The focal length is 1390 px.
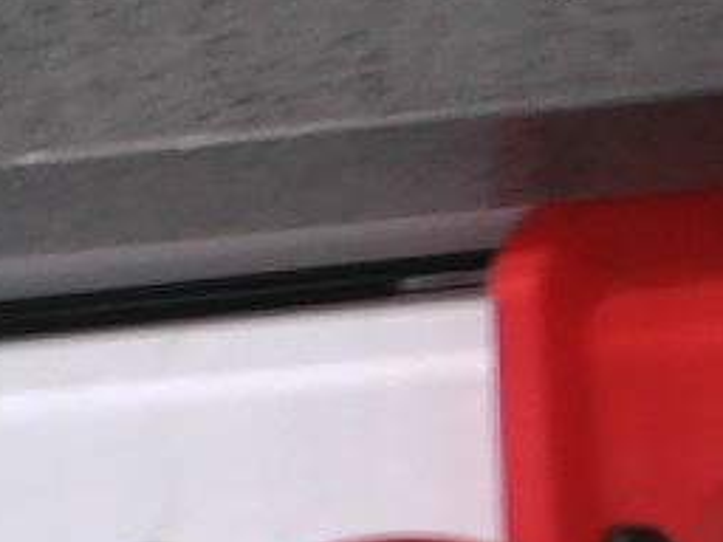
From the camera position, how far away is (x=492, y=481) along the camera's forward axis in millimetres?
377

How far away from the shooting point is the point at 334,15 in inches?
13.73

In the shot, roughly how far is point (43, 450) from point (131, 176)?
106mm

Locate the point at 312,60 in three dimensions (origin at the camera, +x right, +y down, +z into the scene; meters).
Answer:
(-0.012, -0.052, 0.342)

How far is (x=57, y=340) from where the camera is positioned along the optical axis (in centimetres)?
42.7

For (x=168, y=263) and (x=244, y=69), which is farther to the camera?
(x=168, y=263)

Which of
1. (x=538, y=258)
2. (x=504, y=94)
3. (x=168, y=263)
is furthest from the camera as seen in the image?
(x=168, y=263)

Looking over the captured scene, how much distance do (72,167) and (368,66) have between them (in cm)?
7.7

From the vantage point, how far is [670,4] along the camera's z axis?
331mm

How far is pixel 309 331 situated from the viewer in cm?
41.3

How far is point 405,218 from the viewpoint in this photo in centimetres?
36.2

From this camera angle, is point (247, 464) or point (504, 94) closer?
point (504, 94)

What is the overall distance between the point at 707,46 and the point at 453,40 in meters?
0.060

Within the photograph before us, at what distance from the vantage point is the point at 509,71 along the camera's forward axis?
12.94 inches

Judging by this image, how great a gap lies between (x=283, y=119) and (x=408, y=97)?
0.030m

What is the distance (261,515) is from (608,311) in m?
0.112

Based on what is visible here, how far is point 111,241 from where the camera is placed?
0.367 meters

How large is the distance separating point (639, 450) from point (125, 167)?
0.503ft

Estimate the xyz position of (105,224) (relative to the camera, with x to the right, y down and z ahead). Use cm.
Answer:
(-6.6, -1.2, 36.1)

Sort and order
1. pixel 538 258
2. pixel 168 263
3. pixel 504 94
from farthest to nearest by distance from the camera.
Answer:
pixel 168 263 > pixel 538 258 > pixel 504 94

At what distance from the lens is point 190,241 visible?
368 millimetres

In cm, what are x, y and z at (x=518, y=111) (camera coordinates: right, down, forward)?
(3.6, -3.7, 32.3)
